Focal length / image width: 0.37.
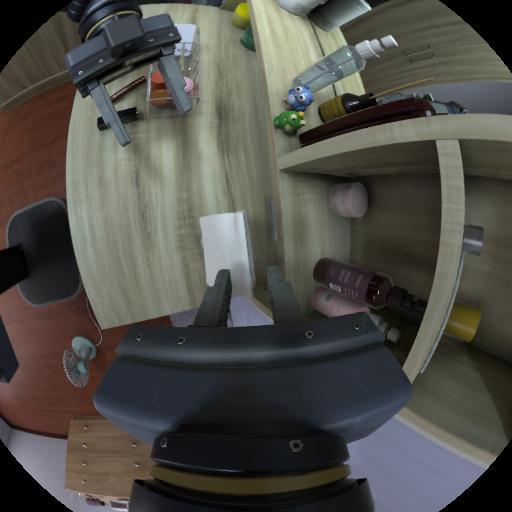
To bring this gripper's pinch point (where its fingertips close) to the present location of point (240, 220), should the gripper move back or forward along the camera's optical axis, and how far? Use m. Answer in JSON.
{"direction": "forward", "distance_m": 0.022}

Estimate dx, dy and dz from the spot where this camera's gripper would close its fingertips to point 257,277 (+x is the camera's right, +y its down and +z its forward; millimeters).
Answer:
(9, 26, 232)

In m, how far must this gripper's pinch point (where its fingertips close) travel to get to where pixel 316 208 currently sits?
0.14

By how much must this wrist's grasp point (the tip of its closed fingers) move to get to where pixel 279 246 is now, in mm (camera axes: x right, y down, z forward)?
(35, -30, 69)

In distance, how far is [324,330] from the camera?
0.221 ft

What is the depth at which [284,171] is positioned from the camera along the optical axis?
8.00 inches

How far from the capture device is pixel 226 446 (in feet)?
0.08

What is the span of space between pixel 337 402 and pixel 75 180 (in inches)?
15.59

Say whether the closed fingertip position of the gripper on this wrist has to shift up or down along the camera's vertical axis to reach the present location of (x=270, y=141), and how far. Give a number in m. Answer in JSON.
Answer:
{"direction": "up", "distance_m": 0.155}

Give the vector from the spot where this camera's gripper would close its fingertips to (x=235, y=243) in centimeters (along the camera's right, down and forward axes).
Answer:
(-1.6, -3.2, 3.6)

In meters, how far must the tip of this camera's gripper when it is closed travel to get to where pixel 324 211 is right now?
0.15

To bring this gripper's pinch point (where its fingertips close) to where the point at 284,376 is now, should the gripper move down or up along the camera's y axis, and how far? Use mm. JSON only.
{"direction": "down", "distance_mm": 18}

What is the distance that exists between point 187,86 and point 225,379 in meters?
0.36

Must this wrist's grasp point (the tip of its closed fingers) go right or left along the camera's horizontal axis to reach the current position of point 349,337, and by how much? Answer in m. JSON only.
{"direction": "right", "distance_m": 0.041}

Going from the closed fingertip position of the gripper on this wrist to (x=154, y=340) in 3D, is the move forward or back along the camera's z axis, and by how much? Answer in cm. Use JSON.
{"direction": "back", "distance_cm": 9.7}

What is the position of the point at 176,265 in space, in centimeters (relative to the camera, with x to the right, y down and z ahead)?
(-14.0, 1.7, 31.3)

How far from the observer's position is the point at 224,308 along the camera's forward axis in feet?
0.38

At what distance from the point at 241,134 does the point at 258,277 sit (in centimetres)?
29.4

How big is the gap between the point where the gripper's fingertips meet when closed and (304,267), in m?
0.11

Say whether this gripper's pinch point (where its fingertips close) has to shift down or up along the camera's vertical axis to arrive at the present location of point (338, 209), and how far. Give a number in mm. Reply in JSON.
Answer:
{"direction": "up", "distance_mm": 81}
